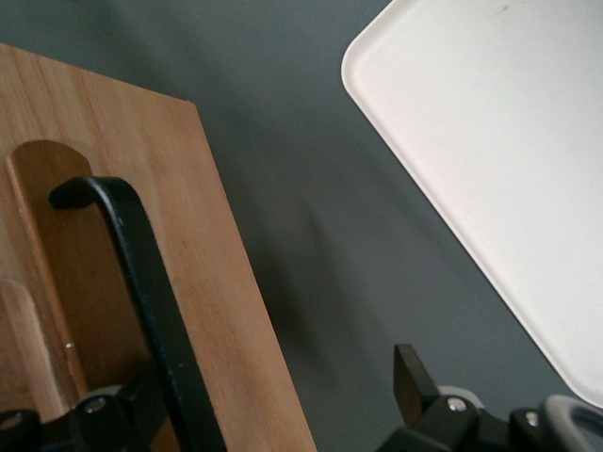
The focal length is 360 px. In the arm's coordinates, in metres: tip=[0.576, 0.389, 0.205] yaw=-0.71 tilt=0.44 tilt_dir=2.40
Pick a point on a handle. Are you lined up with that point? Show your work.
Handle: at (140, 282)
Going straight down, the gripper lands at: (283, 351)
Offset right in the image ≈ -0.015 m
Offset up in the image ≈ 0.042 m
Image right, in the arm's axes = (cos(yaw), sin(yaw)) = (cos(-0.71), sin(-0.71)) = (0.758, -0.652)
Image up, in the arm's axes = (-sin(yaw), cos(yaw)) = (0.652, 0.758)
Move = offset right × image right + offset up × image up = -0.015 × (0.758, -0.652) + 0.042 × (0.652, 0.758) = (0.016, 0.042) m
Target = tip + move = (0.576, 0.389) + (0.016, 0.042) = (0.592, 0.431) m
Length of the move = √(0.016² + 0.042²) = 0.045 m
Lined up (within 0.02 m)? 0.045 ≥ 0.02, so no
